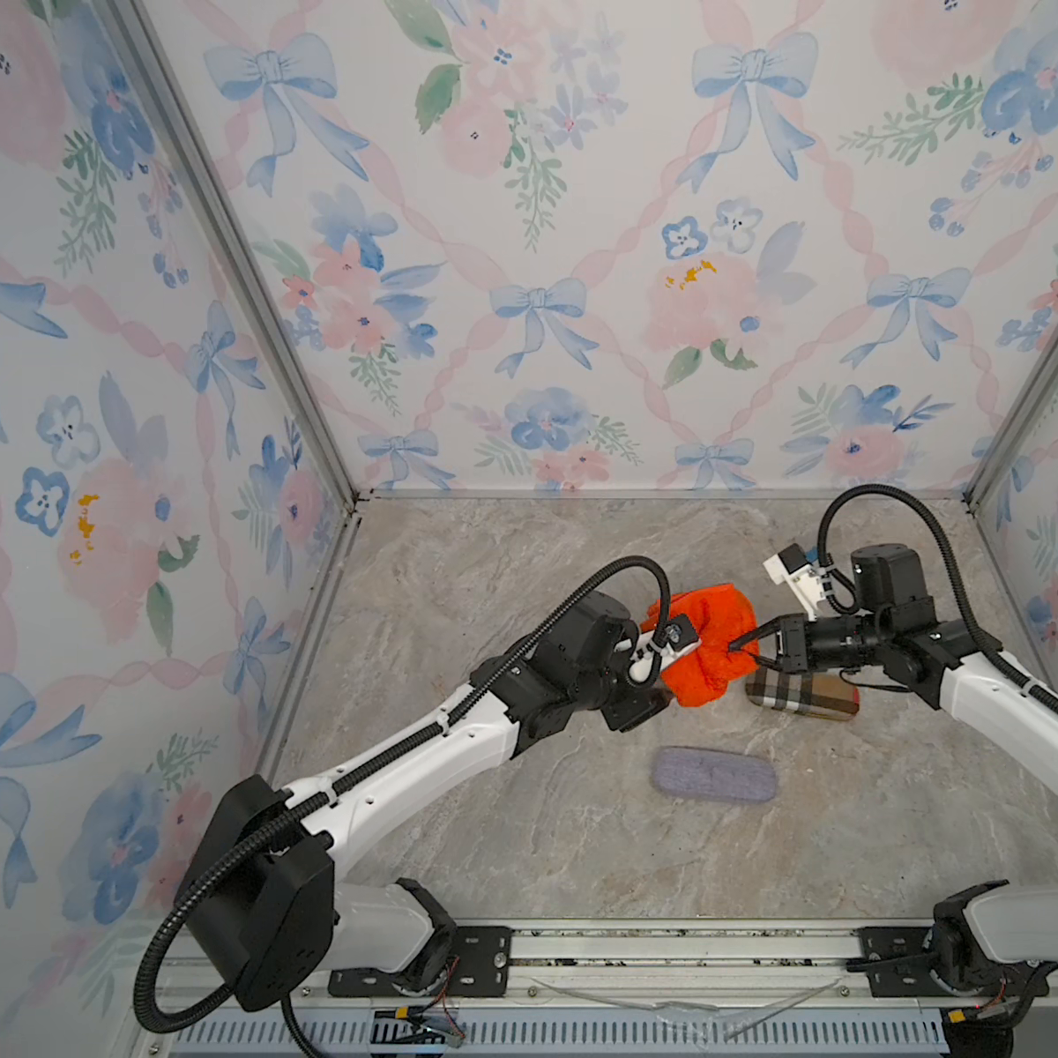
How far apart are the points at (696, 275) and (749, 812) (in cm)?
75.4
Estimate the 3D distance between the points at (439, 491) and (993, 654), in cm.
98.3
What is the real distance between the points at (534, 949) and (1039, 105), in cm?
117.3
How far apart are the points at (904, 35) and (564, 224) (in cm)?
44.8
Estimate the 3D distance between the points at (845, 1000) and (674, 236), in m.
0.98
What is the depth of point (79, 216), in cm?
65.0
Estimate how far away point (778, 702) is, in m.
0.94
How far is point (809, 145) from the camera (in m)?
0.83
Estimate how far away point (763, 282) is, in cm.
95.8
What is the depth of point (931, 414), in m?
1.14
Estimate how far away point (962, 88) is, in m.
0.78
